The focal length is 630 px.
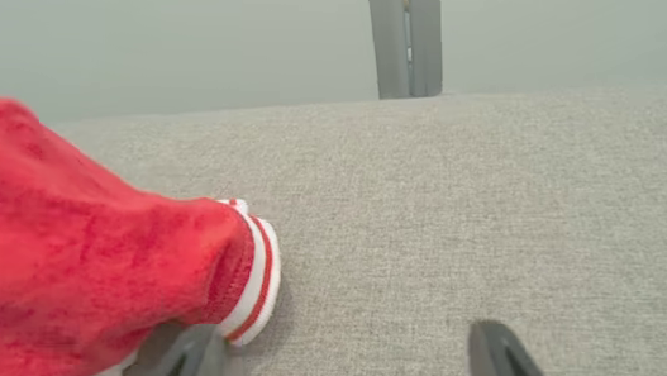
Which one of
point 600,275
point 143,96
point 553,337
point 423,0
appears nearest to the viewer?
point 553,337

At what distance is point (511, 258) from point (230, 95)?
1.880 ft

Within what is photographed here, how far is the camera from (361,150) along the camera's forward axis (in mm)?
352

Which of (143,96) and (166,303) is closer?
(166,303)

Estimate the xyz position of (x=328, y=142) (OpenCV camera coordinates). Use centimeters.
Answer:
(-0.3, -2.5, 36.8)

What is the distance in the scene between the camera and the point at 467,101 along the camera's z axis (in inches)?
16.13

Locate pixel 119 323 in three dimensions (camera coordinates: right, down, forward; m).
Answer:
(-0.062, 0.039, 0.175)

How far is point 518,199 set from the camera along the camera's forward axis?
0.283 metres

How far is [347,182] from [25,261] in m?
0.173

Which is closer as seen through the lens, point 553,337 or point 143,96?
point 553,337

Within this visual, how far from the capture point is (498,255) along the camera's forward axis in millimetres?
249

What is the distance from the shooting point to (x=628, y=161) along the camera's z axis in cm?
30.5

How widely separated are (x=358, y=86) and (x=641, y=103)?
40.9 cm

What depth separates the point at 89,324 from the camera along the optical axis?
17.1cm

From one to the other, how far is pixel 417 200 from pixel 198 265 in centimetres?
13.2

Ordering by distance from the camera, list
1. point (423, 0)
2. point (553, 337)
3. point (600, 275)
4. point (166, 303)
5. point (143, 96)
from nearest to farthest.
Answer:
point (166, 303) < point (553, 337) < point (600, 275) < point (423, 0) < point (143, 96)

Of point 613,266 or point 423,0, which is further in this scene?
point 423,0

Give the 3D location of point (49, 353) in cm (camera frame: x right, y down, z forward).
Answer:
(-8.0, 4.6, 16.9)

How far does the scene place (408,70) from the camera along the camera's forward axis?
74.3 cm

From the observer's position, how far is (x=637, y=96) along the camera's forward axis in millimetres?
380

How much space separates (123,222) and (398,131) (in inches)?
8.57

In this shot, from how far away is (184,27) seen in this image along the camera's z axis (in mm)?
733

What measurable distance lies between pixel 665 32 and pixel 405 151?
1.559 ft
